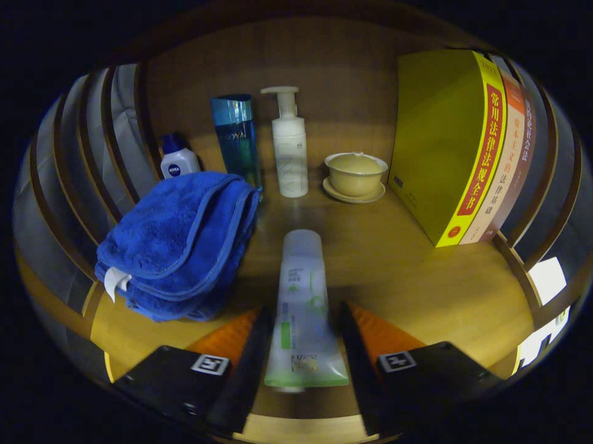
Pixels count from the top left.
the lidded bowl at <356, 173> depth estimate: 26.0 centimetres
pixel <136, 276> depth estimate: 12.2 centimetres
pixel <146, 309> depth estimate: 11.7 centimetres
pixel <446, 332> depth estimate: 11.6 centimetres
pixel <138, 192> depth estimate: 27.7 centimetres
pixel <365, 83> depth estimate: 22.3 centimetres
